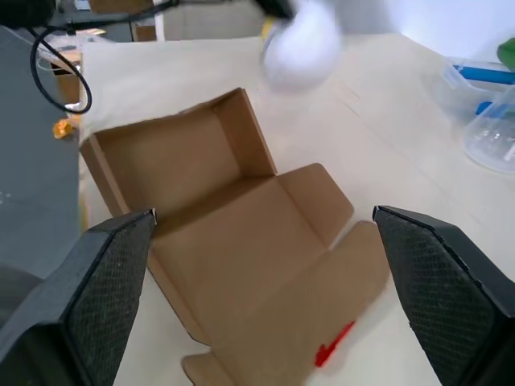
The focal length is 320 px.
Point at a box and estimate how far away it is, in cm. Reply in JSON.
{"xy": [263, 318], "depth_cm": 23.2}
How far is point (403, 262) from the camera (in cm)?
8.5
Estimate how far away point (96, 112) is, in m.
0.434
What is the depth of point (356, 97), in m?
0.541
